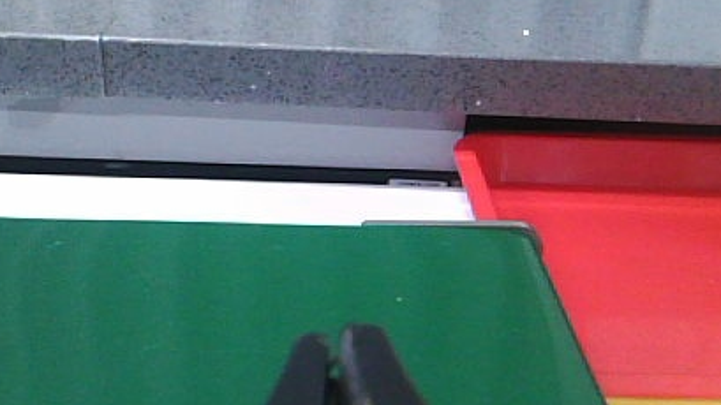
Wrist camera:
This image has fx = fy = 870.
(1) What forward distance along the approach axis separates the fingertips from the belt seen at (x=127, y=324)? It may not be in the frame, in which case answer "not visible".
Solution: 6.8 inches
